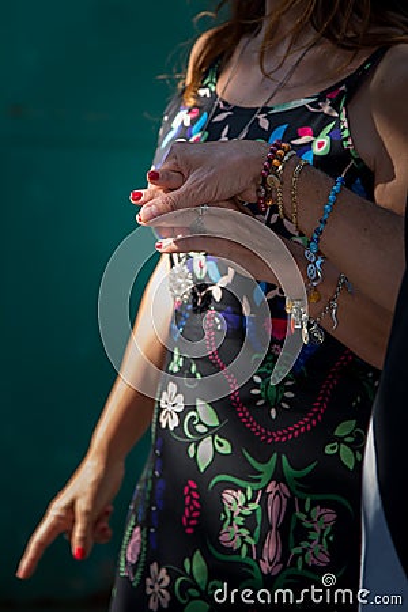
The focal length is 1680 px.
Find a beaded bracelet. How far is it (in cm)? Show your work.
Pixel: (314, 242)
Edges: (309, 299), (337, 177)
Apparent size = √((337 - 309)² + (299 - 177)²) = 125 px
Actual size ≈ 8.5 cm
Distance from the camera = focal length × actual size / apparent size = 1680 × 8.5 / 125 = 114.2 cm
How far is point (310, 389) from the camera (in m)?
1.253
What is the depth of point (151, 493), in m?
1.343
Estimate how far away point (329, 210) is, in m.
1.114
